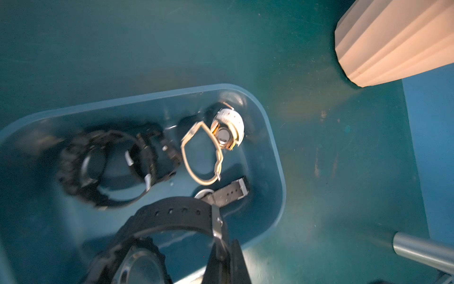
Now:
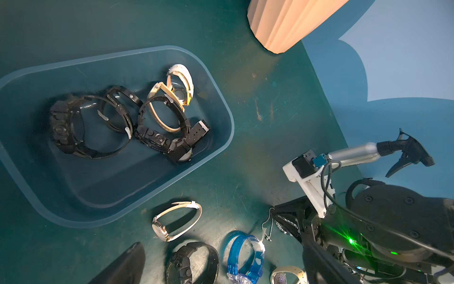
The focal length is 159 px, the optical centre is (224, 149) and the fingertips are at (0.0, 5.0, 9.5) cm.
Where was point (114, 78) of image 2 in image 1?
[150, 114]
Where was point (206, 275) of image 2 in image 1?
out of view
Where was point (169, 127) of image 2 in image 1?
[198, 178]
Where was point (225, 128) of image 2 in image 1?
[272, 197]
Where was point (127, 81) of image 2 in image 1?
[165, 117]
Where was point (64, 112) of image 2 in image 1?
[81, 147]
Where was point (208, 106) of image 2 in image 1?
[256, 156]
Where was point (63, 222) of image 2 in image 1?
out of view
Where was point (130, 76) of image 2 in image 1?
[171, 111]
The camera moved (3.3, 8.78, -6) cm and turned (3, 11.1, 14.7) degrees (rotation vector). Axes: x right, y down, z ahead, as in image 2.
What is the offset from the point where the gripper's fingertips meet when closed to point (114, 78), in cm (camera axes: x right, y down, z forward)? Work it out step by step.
In image 1: (150, 114)
Lens distortion: small
Corrected for the turn = (150, 114) rotated by (-3, -11.1, -14.7) degrees = (103, 145)
Parallax in y = 145 - 78 = 67 px
Pixels from centre = 145 - 149 = -4 px
Depth = (focal length * move down - pixels from centre * move ahead) / parallax = (159 * 8.78 - (-4) * (-6)) / 67 = (1396.02 - 24) / 67 = 1372.02 / 67 = 20.5 cm
Right of the camera ≈ -14.2 cm
Down from the camera ≈ -8.7 cm
Offset = (right, down, depth) - fingertips = (-14.2, -8.7, 20.5) - (0.0, 5.0, 9.5) = (-14.2, -13.7, 11.0) cm
If I closed now, would that point be between the fingertips? no
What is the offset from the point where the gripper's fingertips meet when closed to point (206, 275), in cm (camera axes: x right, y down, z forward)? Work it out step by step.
In image 1: out of view, so can't triangulate
Depth by eye ≈ 24.4 cm
Right of the camera ≈ -2.8 cm
Down from the camera ≈ 18.0 cm
Offset = (right, down, depth) - fingertips = (-2.8, 18.0, 24.4) - (0.0, 5.0, 9.5) = (-2.8, 13.0, 14.9) cm
If I closed now, would that point be between the fingertips? no
